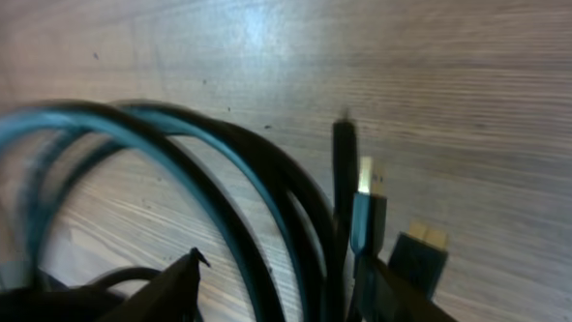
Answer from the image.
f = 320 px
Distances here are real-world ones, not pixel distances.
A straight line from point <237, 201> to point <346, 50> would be 18.7 centimetres long.
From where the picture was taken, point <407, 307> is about 6.4 centimetres away.
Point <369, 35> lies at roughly 21.7 centimetres from the camera.
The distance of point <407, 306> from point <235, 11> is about 26.4 centimetres.
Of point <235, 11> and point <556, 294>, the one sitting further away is point <235, 11>.
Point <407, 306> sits 6.5 centimetres from the camera.
